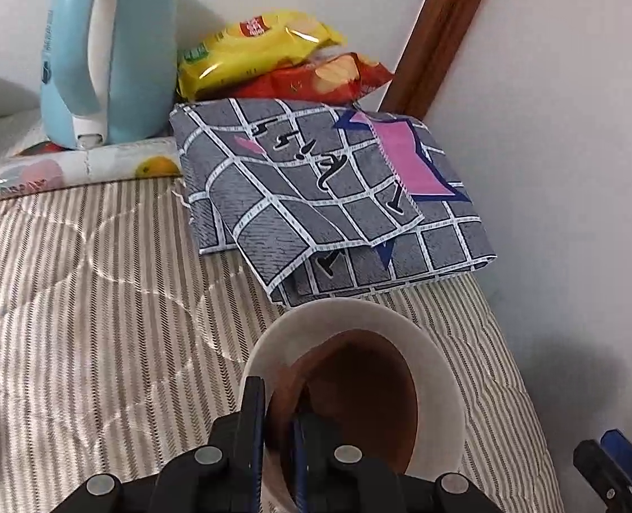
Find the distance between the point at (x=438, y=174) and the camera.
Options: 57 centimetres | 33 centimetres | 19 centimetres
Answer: 33 centimetres
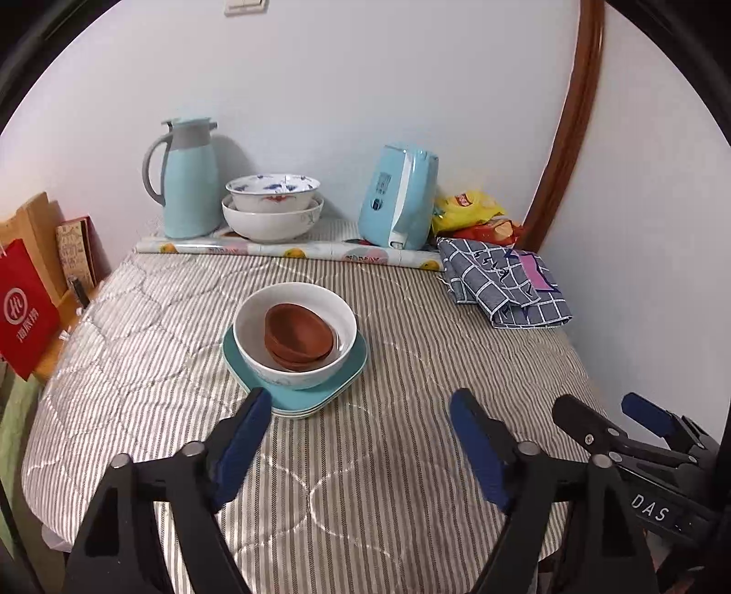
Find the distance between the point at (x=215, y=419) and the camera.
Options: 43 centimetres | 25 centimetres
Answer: 25 centimetres
